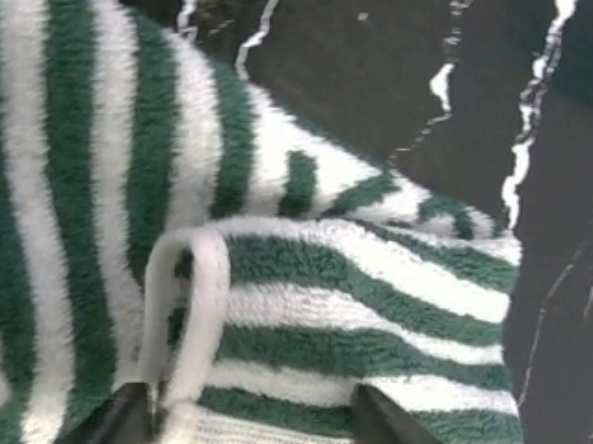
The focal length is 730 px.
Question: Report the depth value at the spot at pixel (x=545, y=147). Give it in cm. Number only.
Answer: 22.2

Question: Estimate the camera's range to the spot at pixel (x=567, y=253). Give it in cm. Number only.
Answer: 24.2

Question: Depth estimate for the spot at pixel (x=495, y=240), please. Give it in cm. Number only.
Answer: 19.6

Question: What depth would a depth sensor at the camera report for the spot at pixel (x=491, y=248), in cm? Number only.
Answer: 19.2

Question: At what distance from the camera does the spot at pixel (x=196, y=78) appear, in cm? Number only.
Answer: 14.2

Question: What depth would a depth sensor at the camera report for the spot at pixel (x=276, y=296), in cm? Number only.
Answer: 14.1

